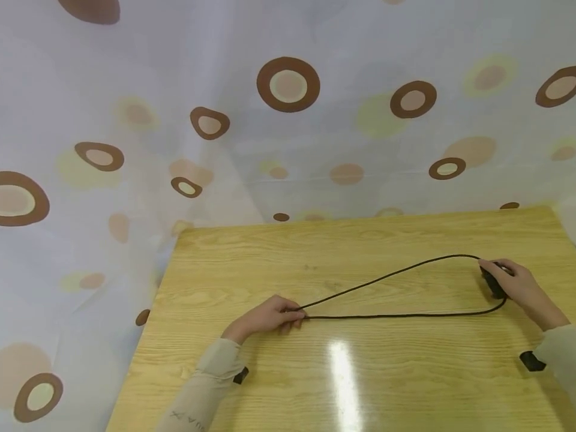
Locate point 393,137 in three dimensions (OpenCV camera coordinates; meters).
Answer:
(0.200, -0.164, 0.547)

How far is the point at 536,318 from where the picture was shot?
44.4 cm

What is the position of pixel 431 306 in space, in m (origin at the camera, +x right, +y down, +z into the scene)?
(0.307, 0.214, 0.611)

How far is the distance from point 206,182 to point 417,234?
531mm

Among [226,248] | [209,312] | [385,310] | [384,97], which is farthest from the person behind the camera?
[226,248]

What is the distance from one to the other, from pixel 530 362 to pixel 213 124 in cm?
68.5

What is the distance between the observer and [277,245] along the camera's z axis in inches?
31.33

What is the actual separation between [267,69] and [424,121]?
28.6cm

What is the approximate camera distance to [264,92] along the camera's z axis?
496 millimetres

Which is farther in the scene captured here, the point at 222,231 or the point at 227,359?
the point at 222,231

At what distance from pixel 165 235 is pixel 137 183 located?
0.671ft

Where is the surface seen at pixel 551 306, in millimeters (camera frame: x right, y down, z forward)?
(413, 158, 432)

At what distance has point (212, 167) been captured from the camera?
0.67 meters

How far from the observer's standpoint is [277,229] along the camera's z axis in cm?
83.5

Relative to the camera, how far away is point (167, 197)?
0.74 metres

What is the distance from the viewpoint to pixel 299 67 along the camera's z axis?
459 mm

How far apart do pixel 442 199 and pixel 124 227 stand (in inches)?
29.23

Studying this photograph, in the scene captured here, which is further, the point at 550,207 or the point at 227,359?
the point at 550,207

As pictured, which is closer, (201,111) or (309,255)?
(201,111)

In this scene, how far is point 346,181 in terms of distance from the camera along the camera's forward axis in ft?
2.19

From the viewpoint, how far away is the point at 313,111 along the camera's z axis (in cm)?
51.5

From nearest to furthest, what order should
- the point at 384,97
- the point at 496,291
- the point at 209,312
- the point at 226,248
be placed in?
the point at 384,97
the point at 496,291
the point at 209,312
the point at 226,248

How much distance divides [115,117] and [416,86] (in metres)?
0.50
